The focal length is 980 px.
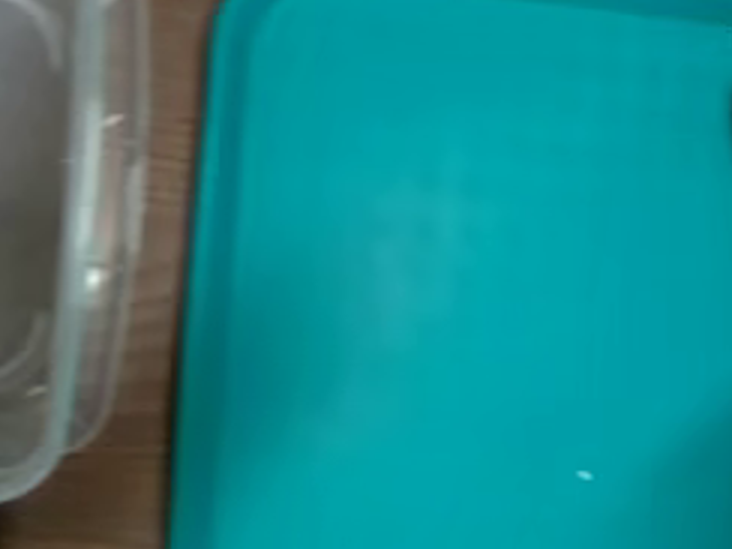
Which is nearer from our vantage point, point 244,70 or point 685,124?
point 244,70

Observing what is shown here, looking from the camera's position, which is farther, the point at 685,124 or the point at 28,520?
the point at 685,124

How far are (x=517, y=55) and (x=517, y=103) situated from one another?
19mm

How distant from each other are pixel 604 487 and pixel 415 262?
121mm

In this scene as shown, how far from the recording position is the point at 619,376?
0.399 m

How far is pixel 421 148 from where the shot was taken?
0.385 meters

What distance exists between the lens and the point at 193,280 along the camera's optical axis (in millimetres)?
363

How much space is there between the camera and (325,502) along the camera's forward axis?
0.380m

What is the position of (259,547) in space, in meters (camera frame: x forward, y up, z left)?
(0.376, -0.105, 0.041)

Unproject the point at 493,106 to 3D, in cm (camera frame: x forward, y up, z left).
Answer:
(38.9, 6.7, -5.1)

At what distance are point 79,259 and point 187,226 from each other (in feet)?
0.346

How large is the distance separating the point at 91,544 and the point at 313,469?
0.289 feet

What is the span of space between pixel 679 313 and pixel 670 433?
0.163ft

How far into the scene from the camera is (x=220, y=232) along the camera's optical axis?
0.368 metres

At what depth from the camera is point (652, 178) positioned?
40.1 centimetres

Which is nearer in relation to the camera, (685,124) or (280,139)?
(280,139)

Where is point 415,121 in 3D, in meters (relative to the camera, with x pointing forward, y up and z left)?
(0.384, 0.060, -0.019)

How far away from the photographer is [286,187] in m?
0.376

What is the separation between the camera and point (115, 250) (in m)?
0.366

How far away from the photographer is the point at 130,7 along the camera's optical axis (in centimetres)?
36.7

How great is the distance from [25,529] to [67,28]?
188 mm
